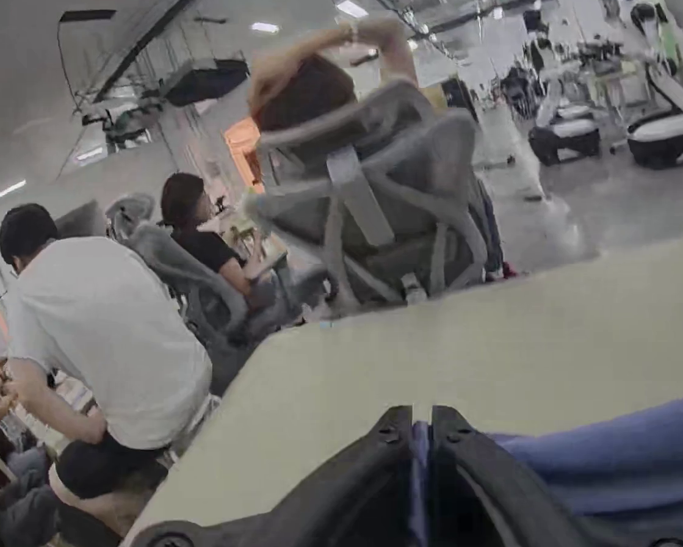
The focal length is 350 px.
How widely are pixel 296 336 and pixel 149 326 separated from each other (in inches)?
16.77

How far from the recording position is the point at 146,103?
19.174 feet

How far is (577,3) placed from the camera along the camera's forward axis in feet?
10.246

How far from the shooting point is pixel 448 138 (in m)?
0.631

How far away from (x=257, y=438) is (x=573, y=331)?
67.2 centimetres

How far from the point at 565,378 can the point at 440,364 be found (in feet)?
0.793

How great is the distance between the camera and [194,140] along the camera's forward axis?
22.365 feet

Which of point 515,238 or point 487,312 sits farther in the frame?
point 515,238

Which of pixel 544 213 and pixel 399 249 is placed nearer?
pixel 399 249

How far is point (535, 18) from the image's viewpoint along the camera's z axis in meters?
2.279

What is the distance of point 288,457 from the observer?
23.78 inches

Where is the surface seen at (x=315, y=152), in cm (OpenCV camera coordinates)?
(-5.5, -22.7, 63.6)

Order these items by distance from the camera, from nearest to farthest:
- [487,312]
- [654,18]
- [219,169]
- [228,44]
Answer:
[487,312]
[654,18]
[228,44]
[219,169]

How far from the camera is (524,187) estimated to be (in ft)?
8.528

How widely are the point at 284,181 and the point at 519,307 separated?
0.551 meters

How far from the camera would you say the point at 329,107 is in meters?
0.595

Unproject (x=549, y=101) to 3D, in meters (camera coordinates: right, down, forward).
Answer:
(1.876, -1.646, 2.585)

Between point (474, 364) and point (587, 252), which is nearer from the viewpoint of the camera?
point (474, 364)

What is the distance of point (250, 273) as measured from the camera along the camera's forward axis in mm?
1339

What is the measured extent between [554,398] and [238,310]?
1101 millimetres

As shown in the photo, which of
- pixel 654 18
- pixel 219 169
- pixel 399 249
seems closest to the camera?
pixel 399 249

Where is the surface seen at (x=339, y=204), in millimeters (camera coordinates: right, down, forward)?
(-6, -136, 682)

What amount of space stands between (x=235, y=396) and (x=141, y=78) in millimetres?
7335
